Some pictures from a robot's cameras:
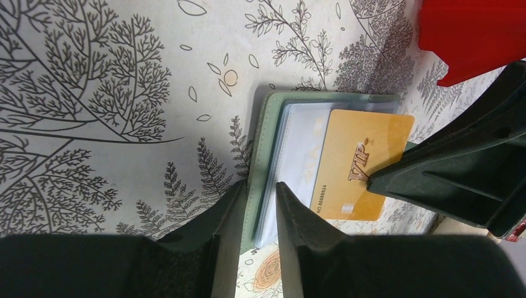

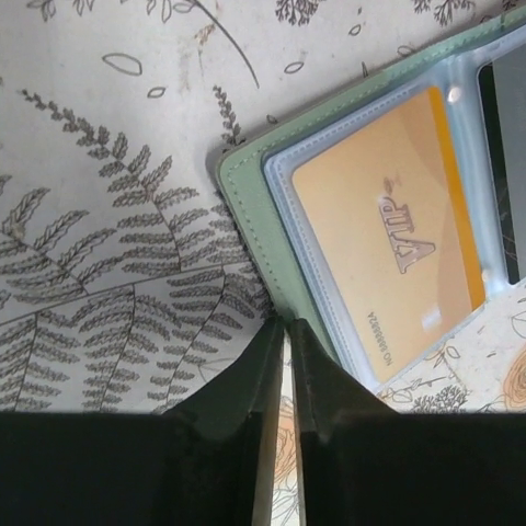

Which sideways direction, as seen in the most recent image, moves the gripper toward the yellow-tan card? right
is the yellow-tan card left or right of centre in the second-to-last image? right
